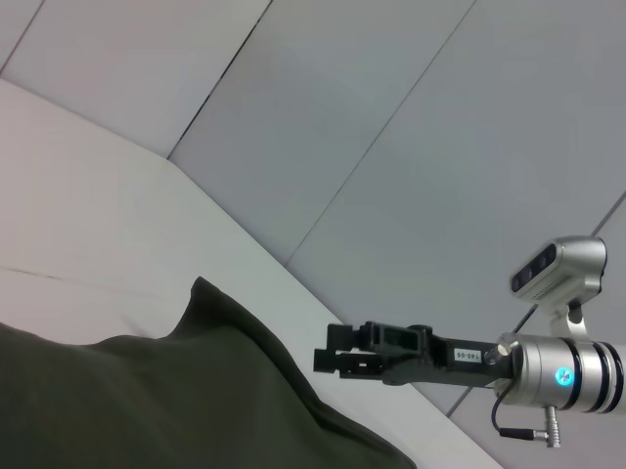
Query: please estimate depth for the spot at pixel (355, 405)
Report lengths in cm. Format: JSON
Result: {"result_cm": 65.9}
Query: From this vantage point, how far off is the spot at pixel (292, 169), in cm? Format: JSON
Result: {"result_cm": 108.0}
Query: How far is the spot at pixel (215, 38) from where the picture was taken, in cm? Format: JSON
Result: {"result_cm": 112.4}
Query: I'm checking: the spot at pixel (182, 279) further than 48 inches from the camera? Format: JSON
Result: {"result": false}
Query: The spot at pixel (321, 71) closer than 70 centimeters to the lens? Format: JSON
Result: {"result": false}
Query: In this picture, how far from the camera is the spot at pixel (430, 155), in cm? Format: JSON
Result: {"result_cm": 96.0}
